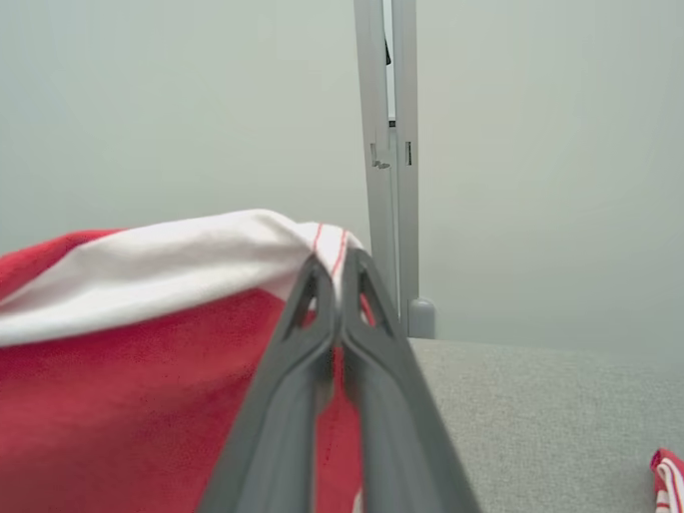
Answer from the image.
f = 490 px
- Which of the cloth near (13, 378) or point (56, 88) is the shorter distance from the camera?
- the cloth near (13, 378)
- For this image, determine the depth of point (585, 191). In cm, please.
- 66.5 centimeters
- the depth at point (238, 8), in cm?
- 66.1 centimeters
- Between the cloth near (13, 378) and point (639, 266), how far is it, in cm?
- 74.5 centimeters
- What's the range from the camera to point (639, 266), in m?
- 0.690 meters
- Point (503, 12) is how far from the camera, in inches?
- 23.4 inches
